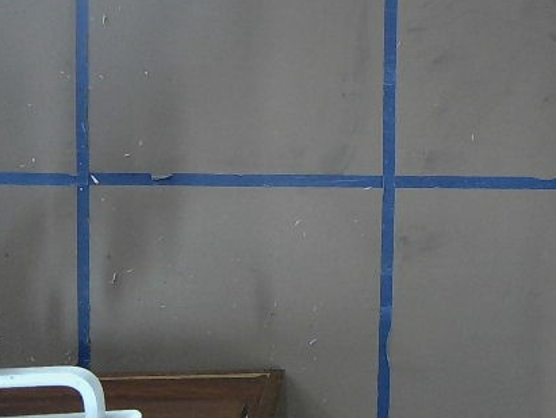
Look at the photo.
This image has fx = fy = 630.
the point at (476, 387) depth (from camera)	19 in
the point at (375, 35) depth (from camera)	19 in
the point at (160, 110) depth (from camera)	20 in
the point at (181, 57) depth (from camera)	20 in
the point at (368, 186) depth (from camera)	20 in
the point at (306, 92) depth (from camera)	20 in
